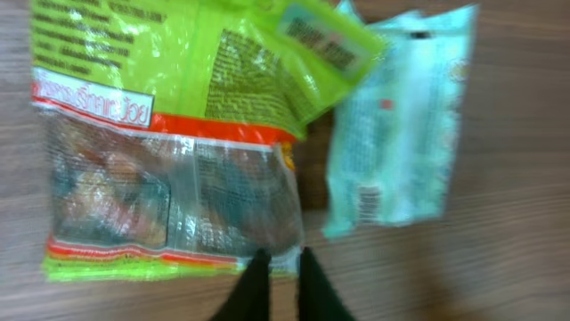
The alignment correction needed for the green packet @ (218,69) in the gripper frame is 0.028 meters left and 0.053 meters up.
